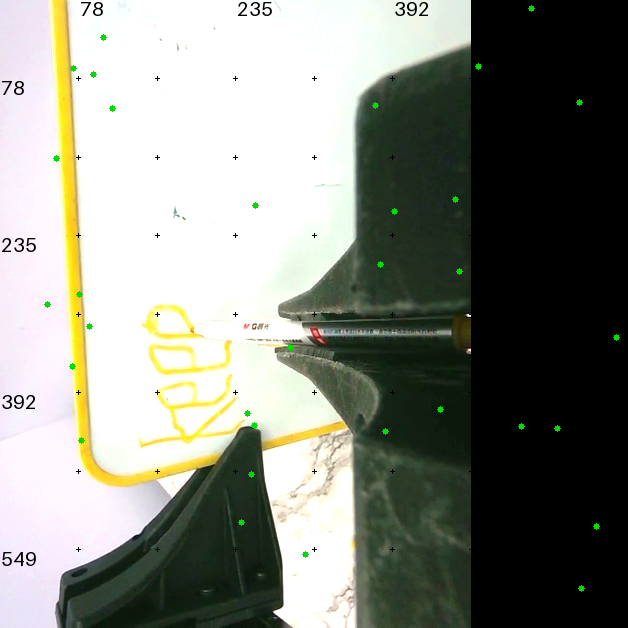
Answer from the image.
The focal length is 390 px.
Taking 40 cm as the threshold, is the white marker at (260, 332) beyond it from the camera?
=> No
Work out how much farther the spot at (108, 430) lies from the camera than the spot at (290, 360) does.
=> ~6.2 cm
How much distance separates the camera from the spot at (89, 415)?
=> ~18.4 cm
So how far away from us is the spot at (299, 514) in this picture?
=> ~44.4 cm
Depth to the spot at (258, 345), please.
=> ~21.8 cm
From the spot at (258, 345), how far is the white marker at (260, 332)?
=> ~6.5 cm
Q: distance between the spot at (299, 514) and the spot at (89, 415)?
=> ~35.1 cm
